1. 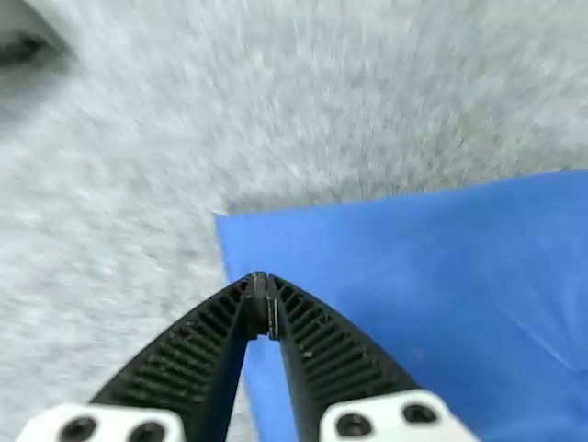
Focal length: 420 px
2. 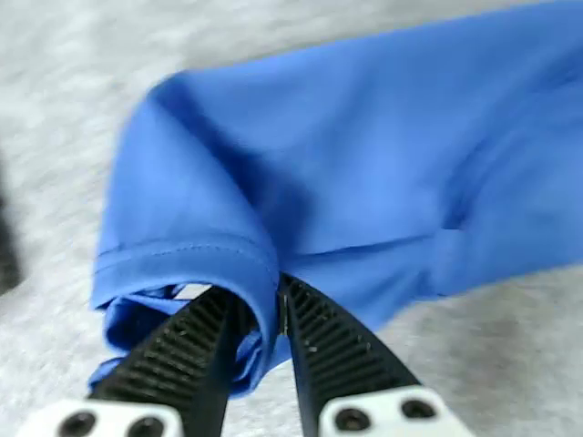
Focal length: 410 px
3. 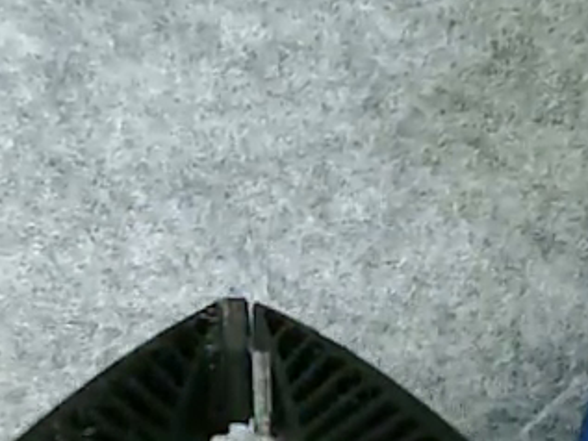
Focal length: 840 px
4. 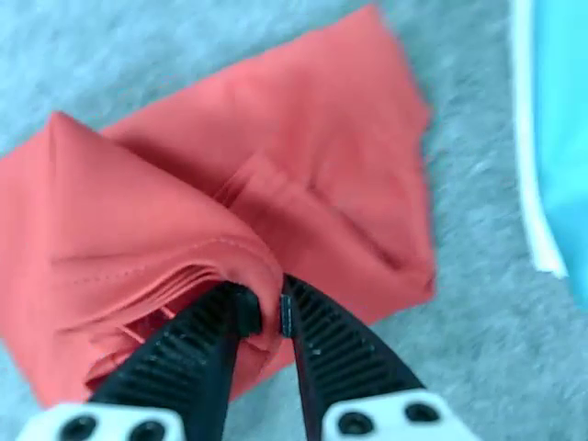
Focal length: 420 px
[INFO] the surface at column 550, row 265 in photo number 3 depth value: 17.9 centimetres.
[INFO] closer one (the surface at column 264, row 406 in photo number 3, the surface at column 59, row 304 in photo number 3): The surface at column 264, row 406 in photo number 3.
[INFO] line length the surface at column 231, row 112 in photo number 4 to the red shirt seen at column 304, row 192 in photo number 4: 4.3 centimetres.
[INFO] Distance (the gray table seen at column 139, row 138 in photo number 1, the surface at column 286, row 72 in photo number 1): 7.6 centimetres.
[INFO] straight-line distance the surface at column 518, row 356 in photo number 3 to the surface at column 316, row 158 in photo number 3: 6.3 centimetres.
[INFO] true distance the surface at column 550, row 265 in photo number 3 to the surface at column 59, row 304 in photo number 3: 10.4 centimetres.
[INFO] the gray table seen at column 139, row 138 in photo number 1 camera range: 20.0 centimetres.
